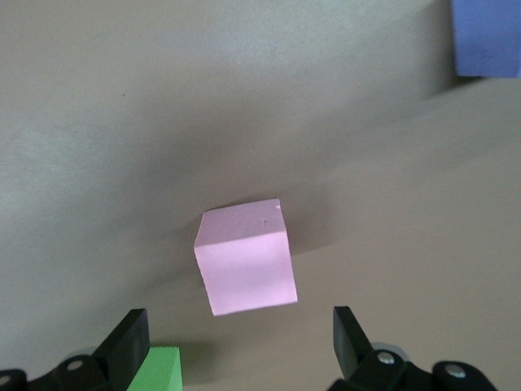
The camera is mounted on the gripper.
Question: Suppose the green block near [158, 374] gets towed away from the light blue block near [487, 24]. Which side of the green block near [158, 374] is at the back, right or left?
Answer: right

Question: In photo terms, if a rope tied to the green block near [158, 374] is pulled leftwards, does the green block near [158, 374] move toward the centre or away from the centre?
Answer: away from the centre

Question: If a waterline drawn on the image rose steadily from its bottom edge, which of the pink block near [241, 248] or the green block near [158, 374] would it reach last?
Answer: the pink block

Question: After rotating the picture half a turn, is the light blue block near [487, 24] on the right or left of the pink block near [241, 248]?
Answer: left

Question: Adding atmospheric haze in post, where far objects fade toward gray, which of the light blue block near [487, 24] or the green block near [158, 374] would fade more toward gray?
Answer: the green block

